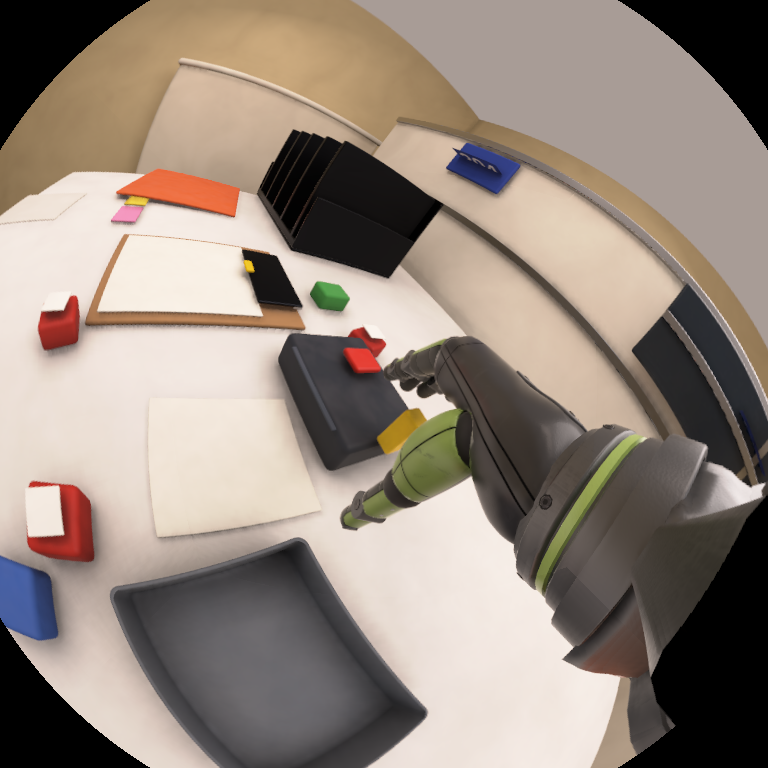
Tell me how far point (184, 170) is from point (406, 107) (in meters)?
1.66

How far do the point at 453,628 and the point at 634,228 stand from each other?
1093 millimetres

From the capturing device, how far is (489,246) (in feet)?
2.93

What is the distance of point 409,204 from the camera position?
65.8cm

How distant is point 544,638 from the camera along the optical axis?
0.22 metres

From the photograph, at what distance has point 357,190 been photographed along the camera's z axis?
553mm

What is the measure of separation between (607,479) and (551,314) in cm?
91.9

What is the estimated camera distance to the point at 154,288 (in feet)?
0.82

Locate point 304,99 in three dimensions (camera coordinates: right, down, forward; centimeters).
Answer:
(-46.5, -166.5, 90.2)

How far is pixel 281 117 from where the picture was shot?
958mm

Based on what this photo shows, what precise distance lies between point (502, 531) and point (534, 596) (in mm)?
390

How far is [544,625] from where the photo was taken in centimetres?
23.8

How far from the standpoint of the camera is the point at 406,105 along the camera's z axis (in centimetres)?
129.7

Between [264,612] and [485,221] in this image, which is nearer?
[264,612]

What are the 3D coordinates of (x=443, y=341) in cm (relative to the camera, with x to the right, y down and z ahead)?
(3.3, -2.4, 14.8)

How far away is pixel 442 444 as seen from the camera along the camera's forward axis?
96 mm

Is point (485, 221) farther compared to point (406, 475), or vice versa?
point (485, 221)

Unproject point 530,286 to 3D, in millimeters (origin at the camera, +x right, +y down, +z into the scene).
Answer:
(510, -339, 807)

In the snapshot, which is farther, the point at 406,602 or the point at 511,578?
the point at 511,578

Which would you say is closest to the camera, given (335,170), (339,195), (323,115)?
(335,170)

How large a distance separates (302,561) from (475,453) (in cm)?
16.0

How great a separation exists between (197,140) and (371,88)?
1237mm

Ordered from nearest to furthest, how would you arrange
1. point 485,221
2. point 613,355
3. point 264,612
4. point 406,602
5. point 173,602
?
point 173,602
point 264,612
point 406,602
point 613,355
point 485,221
